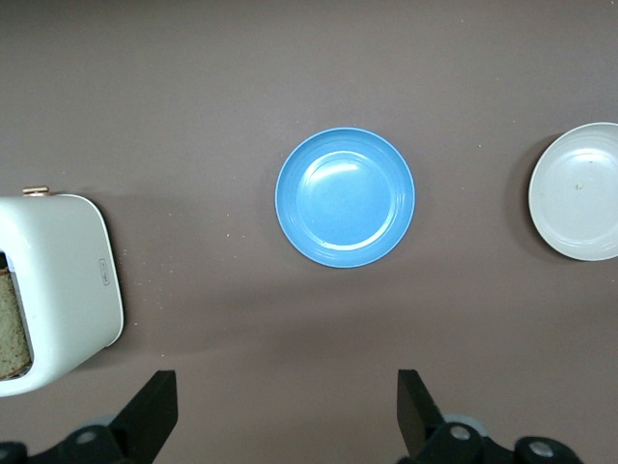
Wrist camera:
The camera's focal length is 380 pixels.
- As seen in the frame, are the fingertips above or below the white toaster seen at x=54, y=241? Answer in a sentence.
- In the frame, the fingertips are below the white toaster seen at x=54, y=241.
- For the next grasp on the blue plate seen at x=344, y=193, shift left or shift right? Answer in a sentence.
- With the gripper as reference, the blue plate seen at x=344, y=193 sits to the right.
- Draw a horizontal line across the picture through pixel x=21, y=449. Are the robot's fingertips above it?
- Yes.
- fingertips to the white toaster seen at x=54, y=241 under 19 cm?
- no
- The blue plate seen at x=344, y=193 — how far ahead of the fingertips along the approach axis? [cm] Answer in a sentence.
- The axial distance from the jaws to the blue plate seen at x=344, y=193 is 39.2 cm.
